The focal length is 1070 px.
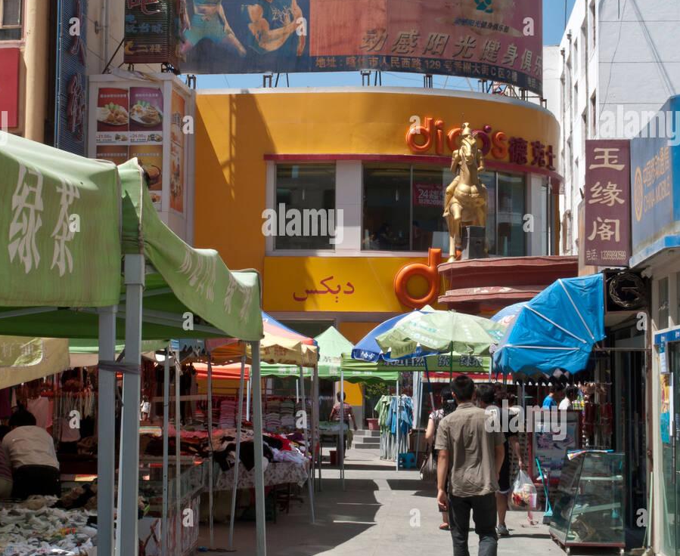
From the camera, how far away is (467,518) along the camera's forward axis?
1003 centimetres

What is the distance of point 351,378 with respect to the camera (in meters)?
26.8

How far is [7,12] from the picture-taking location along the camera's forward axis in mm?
29381

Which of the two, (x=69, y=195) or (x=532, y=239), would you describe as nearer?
(x=69, y=195)

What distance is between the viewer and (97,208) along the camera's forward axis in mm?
4900

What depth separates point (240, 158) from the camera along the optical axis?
113ft

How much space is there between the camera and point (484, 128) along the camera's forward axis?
34917 millimetres

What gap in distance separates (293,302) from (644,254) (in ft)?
75.9

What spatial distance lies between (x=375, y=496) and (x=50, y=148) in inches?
589

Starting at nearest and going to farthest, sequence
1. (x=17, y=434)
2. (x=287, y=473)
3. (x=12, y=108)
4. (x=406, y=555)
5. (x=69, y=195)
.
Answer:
(x=69, y=195) → (x=17, y=434) → (x=406, y=555) → (x=287, y=473) → (x=12, y=108)

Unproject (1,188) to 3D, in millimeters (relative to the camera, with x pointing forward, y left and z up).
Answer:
(3932, 1258, 333)

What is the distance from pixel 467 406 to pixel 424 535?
4.52 m

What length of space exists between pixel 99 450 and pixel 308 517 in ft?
37.3

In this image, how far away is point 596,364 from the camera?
51.5 feet

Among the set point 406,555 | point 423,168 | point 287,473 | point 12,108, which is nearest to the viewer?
point 406,555

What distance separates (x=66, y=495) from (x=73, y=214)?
6826mm

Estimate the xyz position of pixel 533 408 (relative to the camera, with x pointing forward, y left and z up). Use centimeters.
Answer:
(1774, -317, -214)

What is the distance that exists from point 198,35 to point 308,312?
10.3m

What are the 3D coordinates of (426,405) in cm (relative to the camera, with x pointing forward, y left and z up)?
(2477, -200, -293)

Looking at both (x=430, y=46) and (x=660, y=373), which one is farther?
(x=430, y=46)

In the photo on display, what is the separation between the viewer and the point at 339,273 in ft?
111

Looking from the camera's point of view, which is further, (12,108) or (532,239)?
(532,239)

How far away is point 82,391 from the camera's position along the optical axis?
20.6m
